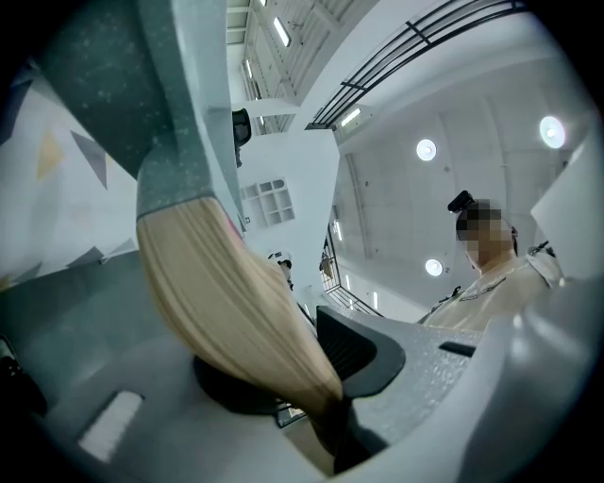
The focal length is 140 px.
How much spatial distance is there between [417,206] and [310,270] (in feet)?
12.92

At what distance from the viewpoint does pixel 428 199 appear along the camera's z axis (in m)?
3.29

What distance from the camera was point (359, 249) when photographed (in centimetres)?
681.6

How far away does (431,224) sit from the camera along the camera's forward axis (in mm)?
3407

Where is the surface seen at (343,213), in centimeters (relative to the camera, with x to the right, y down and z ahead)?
(220.2, -136.6, 714.0)

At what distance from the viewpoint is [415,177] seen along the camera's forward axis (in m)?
3.43

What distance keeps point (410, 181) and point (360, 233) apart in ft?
10.73

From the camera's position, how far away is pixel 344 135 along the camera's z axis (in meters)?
4.35

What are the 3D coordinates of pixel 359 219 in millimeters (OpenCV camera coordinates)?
(2710, -958, 6280)

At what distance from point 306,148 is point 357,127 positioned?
2350mm

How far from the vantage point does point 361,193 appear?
18.689 ft

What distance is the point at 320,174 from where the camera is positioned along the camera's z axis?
332.0 centimetres

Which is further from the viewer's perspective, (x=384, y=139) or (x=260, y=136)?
(x=384, y=139)

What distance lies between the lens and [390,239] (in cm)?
502.1

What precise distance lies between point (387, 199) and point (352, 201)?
6.028 ft

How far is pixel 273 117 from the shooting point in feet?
11.81

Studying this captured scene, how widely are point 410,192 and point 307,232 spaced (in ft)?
11.79

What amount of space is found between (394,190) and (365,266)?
151.24 inches

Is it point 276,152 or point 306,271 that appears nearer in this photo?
point 276,152

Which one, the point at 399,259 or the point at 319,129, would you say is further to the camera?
the point at 399,259

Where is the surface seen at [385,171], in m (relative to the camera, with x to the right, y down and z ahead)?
(3.006, -2.439, 4.323)
